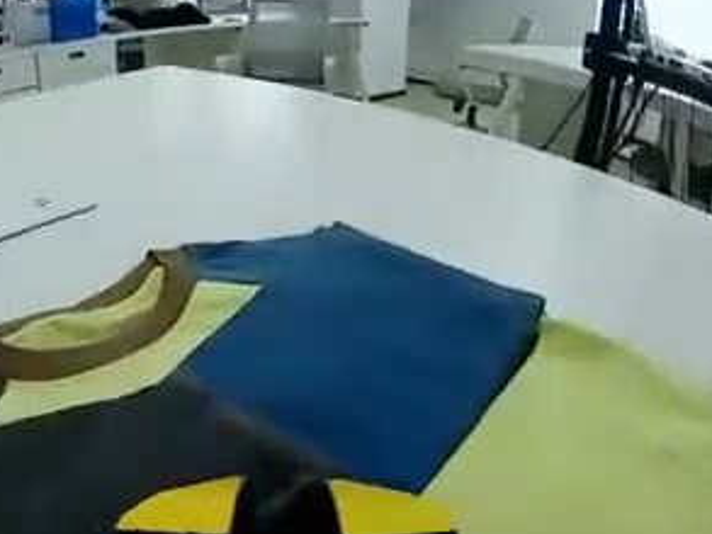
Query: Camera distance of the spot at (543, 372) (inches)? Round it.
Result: 9 inches
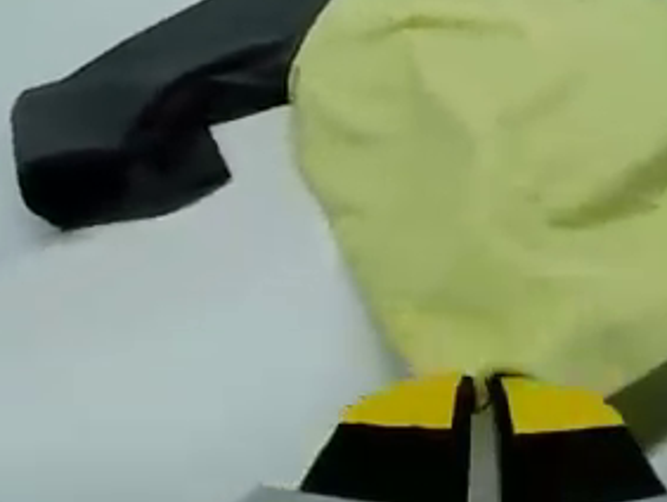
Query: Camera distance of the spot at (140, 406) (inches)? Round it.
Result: 7 inches
